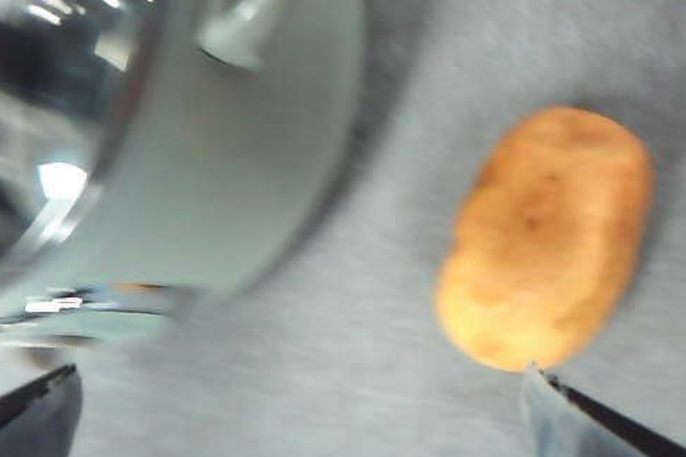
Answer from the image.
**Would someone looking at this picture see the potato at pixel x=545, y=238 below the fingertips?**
No.

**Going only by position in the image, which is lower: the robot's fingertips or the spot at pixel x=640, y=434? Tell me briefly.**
In the image, the spot at pixel x=640, y=434 appears lower than the robot's fingertips.

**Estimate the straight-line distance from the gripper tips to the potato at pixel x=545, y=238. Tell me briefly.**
109 millimeters.

